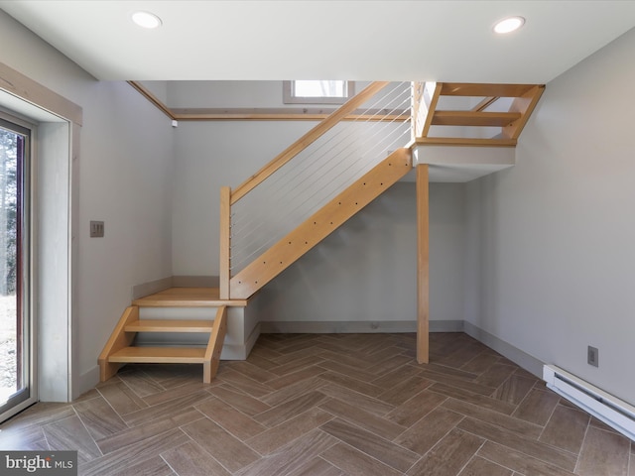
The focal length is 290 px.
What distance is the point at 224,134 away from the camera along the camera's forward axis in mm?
3607

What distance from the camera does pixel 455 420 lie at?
1791 mm

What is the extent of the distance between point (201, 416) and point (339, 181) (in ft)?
8.92

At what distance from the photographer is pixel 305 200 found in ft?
11.6

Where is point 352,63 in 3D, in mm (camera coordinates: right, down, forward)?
(250, -1234, 2039)

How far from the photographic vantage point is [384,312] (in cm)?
361

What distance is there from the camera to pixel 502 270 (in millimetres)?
2906

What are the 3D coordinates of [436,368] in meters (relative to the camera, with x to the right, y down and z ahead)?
(1.05, 1.16, 2.55)

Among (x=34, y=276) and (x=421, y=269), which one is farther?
(x=421, y=269)

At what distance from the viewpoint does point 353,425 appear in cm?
173

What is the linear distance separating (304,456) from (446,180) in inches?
124

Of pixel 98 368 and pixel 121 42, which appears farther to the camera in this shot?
pixel 98 368

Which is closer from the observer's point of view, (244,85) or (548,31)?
(548,31)

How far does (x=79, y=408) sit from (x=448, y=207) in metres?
3.99

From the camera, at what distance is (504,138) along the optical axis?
2.74 m

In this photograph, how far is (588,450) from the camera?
1.55m

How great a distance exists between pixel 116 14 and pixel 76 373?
2.31 meters

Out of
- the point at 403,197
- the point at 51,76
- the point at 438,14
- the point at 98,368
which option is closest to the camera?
the point at 438,14

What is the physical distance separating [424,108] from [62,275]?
3130 mm

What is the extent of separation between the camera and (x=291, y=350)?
117 inches

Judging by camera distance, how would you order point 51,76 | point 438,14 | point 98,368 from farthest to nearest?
point 98,368 → point 51,76 → point 438,14

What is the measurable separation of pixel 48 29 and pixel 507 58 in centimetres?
290

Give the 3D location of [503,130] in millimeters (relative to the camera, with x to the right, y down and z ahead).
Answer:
(1809, -1047, 2797)
